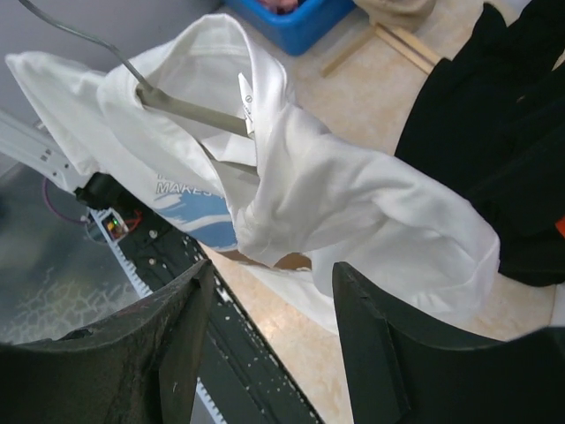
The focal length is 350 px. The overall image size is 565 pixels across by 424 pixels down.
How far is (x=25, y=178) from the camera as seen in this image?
71.7 cm

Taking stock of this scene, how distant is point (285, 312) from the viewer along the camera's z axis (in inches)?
21.77

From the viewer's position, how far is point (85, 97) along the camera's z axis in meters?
0.227

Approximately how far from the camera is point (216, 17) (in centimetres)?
16.9

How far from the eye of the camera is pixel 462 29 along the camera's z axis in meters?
0.627

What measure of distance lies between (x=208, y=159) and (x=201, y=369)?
1.471 ft

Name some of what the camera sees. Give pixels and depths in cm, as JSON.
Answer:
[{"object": "blue bin", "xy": [296, 18], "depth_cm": 54.6}]

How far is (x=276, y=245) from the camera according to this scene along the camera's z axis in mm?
166

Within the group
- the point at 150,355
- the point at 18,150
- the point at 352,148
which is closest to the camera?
the point at 150,355

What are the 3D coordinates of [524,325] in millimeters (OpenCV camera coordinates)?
(345, 157, 486)

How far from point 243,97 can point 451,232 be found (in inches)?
4.11

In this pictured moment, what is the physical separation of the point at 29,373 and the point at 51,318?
714 mm

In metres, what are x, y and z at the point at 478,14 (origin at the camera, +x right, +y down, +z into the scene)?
(0.361, -0.368, 0.628)

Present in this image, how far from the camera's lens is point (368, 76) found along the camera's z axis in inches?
25.05

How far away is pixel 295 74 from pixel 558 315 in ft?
1.898

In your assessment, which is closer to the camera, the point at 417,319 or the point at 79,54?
the point at 417,319

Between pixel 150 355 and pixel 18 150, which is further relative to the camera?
pixel 18 150

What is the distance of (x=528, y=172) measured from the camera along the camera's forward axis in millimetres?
222
